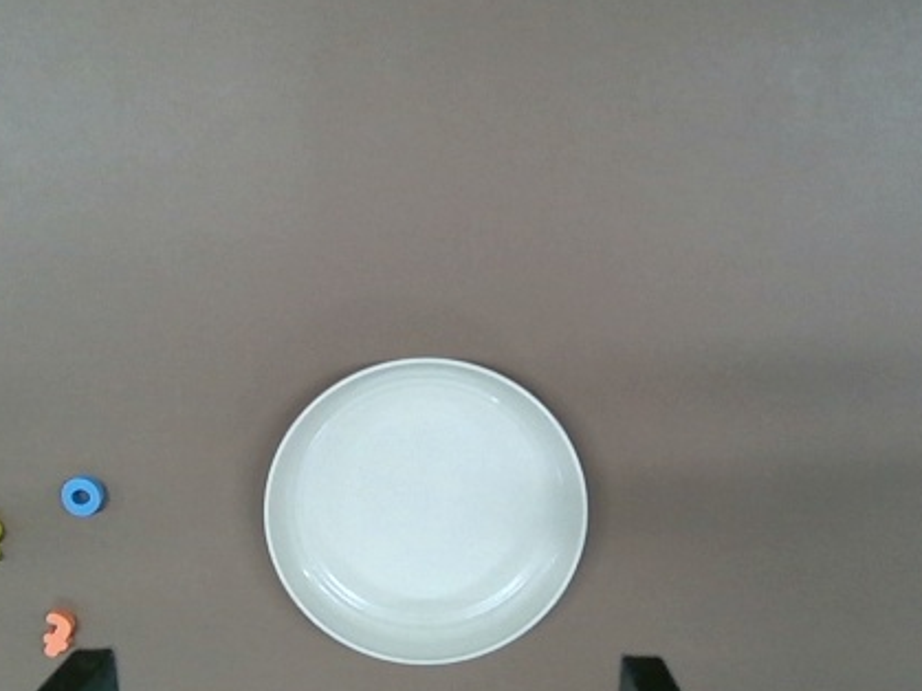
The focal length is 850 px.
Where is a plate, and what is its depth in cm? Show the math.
Pixel: (423, 487)
Edges: (265, 511), (586, 511)
Apparent size = 586 − 265 = 321 px
Real size ≈ 19.8 cm
Distance = focal length × real size / apparent size = 850 × 19.8 / 321 = 52.4 cm
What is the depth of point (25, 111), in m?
0.504
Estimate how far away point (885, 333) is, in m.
0.526
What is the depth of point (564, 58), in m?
0.497
